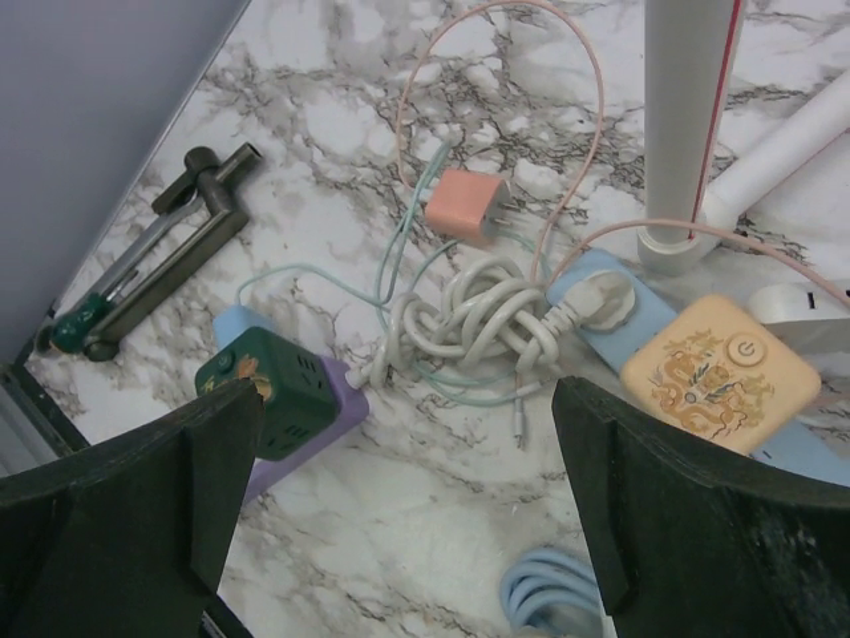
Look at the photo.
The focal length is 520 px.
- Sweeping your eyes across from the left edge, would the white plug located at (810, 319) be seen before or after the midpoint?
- After.
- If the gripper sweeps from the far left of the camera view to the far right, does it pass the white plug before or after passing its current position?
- After.
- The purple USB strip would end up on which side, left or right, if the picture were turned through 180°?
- Right.
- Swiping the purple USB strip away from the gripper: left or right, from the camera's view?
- Left.
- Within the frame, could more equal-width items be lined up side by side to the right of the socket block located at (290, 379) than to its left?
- Yes.
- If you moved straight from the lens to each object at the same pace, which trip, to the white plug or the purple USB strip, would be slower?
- The purple USB strip.
